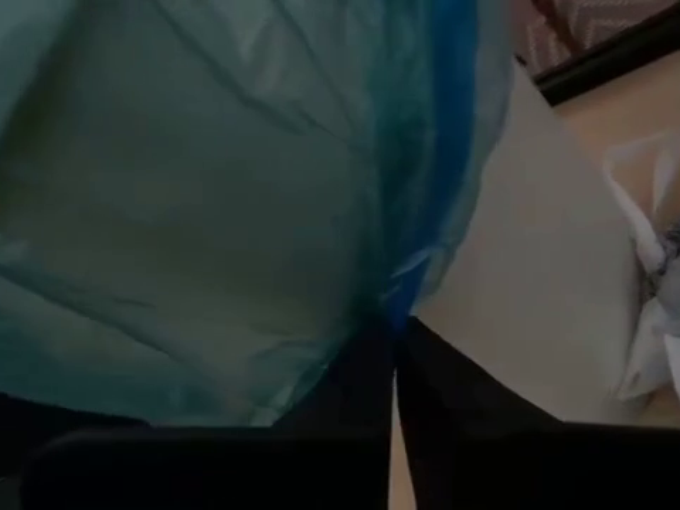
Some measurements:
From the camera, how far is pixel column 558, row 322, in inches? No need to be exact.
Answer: Approx. 7 inches
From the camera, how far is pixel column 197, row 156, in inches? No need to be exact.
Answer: Approx. 4 inches
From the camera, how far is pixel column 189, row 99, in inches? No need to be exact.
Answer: Approx. 4 inches
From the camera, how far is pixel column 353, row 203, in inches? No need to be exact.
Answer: Approx. 4 inches
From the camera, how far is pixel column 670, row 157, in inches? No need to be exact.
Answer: Approx. 11 inches
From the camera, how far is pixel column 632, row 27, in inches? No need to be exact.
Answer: Approx. 12 inches
